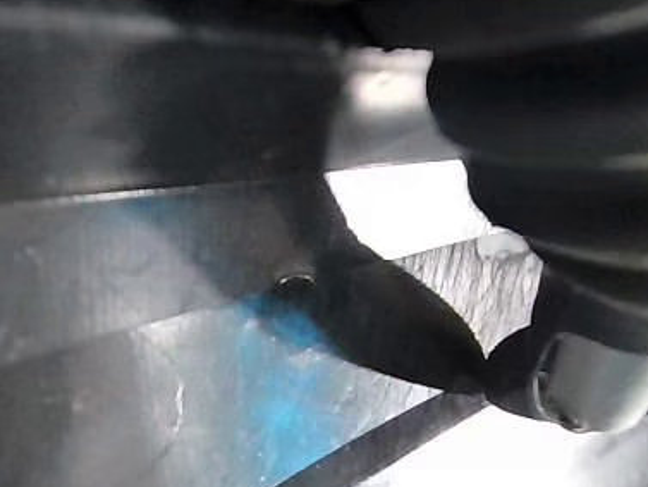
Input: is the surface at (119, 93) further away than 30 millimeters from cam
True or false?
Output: True.
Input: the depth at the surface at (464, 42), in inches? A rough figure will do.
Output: 2
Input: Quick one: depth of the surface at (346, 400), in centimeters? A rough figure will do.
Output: 10
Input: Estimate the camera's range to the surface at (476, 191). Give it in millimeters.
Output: 69
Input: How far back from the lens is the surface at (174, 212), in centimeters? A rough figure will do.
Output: 9
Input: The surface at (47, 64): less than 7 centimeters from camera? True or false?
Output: True.
